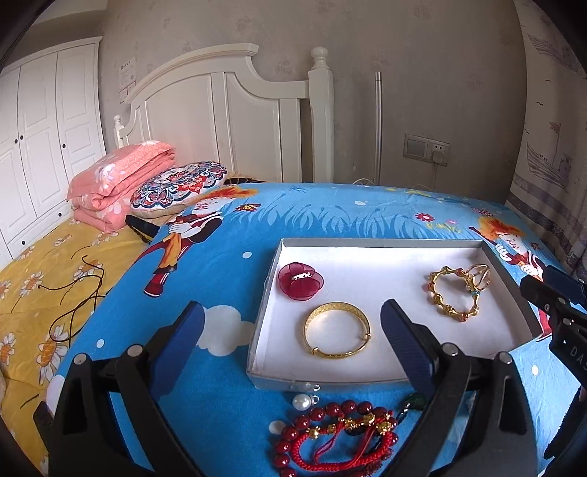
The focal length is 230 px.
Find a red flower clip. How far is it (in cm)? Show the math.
Pixel: (301, 281)
Endpoints: (284, 295), (312, 267)
Span in pixels = sqrt((312 - 284)^2 + (295 - 267)^2) = 40 px
Real span ≈ 4.1 cm
Depth = focal length * real span / span in pixels = 230 * 4.1 / 40 = 23.6 cm
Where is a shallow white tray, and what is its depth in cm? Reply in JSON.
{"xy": [382, 244], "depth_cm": 26.1}
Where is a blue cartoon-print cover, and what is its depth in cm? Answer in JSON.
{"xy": [330, 217], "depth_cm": 37.5}
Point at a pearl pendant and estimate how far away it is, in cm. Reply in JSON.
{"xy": [301, 402], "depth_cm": 13.2}
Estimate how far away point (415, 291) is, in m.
0.219
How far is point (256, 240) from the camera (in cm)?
32.7
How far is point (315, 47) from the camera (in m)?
0.598
